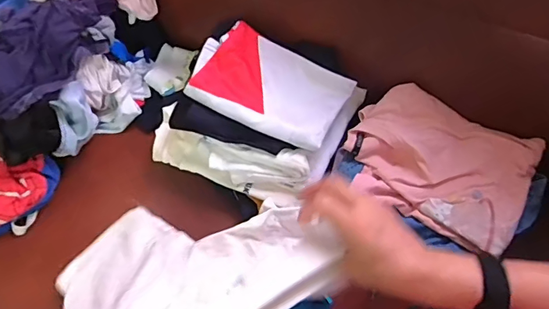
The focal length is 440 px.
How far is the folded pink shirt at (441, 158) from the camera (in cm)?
57.5
